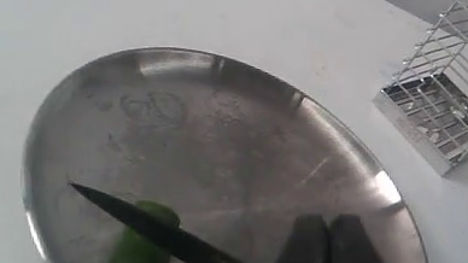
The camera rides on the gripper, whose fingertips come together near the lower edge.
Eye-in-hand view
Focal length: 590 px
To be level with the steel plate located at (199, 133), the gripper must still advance 0.25 m.
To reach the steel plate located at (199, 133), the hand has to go left.
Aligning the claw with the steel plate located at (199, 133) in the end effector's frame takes 0.08 m left and 0.08 m down.
